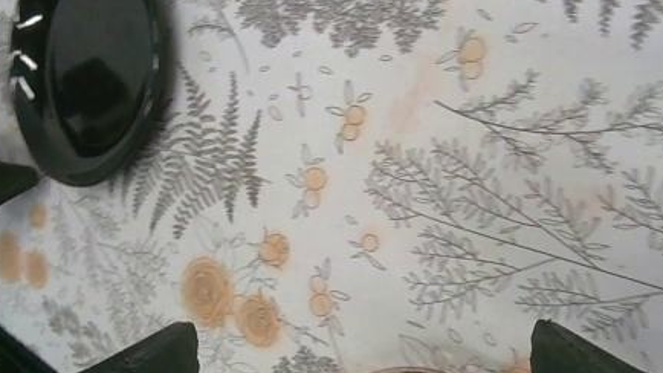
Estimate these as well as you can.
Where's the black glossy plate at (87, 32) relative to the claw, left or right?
left
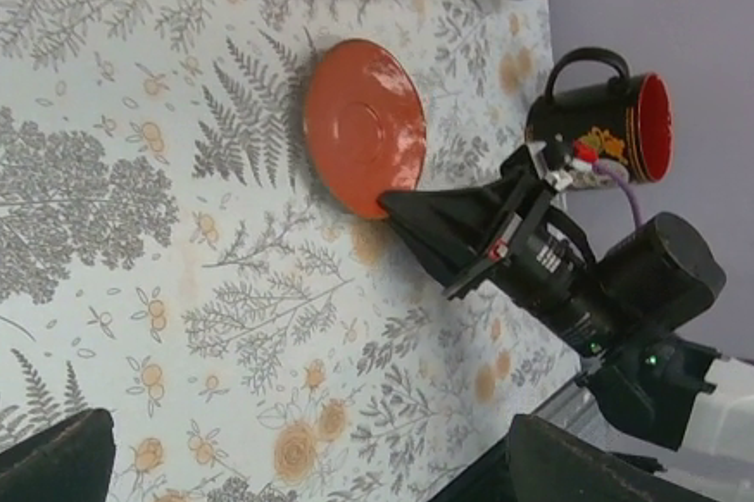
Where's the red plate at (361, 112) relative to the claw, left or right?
right
